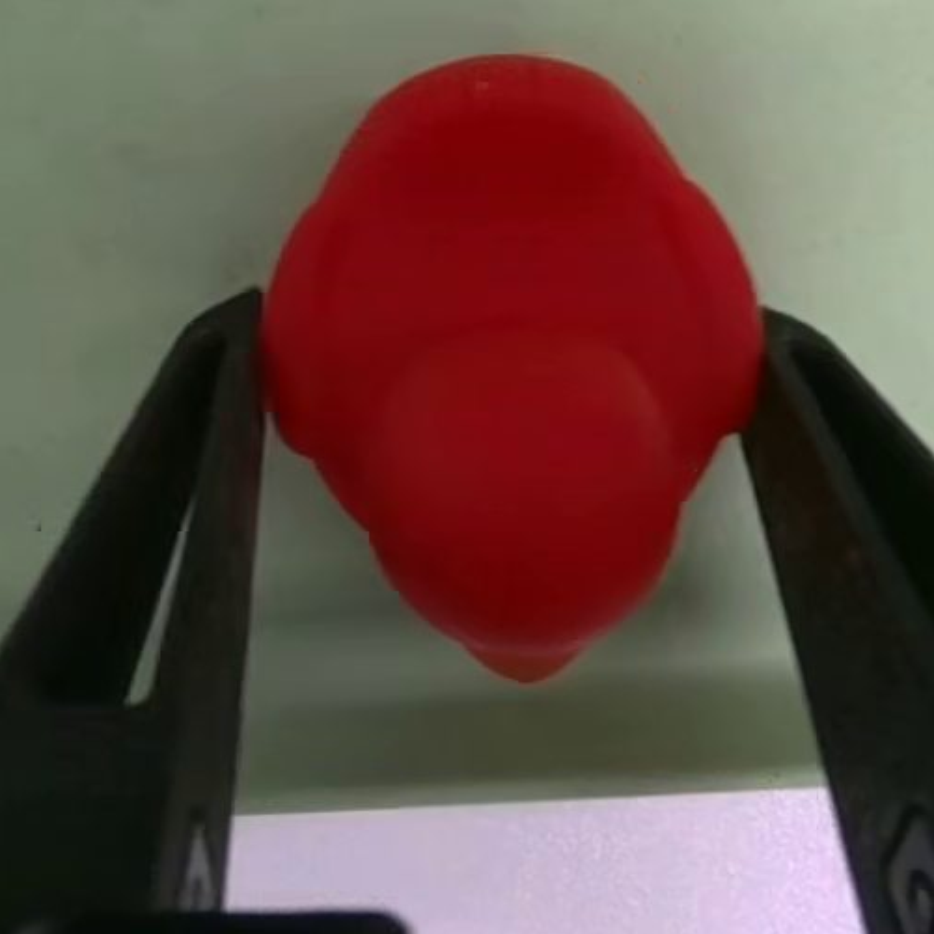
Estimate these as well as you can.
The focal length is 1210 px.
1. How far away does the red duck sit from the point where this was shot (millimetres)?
110
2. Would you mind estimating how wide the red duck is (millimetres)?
46
